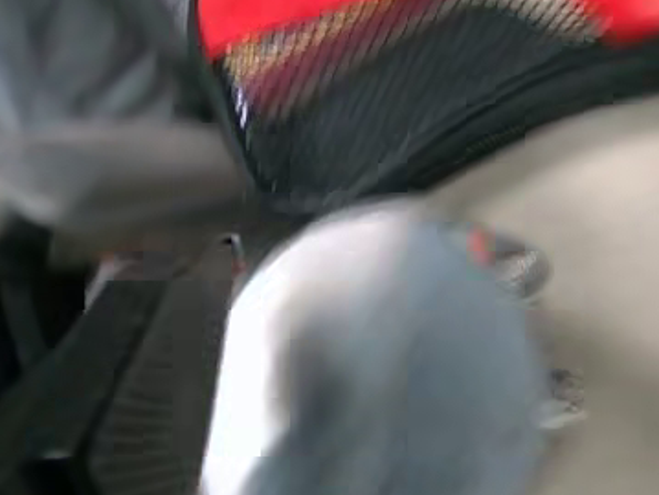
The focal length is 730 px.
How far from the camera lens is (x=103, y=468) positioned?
6.4 centimetres

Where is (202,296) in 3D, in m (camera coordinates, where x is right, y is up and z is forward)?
(-0.015, -0.006, 0.088)

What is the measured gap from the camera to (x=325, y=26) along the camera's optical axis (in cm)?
23.3

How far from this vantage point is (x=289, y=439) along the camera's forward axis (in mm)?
98

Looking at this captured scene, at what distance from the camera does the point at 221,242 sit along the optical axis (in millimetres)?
100

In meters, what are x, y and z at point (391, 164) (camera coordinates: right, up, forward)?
(0.018, 0.024, 0.207)

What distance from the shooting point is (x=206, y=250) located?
0.302 ft

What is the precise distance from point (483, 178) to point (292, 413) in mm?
132

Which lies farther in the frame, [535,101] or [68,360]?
[535,101]

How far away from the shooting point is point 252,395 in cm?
10.0

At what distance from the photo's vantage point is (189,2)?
25.9 centimetres

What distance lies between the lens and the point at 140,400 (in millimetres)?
70

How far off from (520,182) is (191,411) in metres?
0.15

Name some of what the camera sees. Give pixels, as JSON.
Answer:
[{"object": "ball", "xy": [371, 415]}]

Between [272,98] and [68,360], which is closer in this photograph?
[68,360]

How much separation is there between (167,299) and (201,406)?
0.054ft
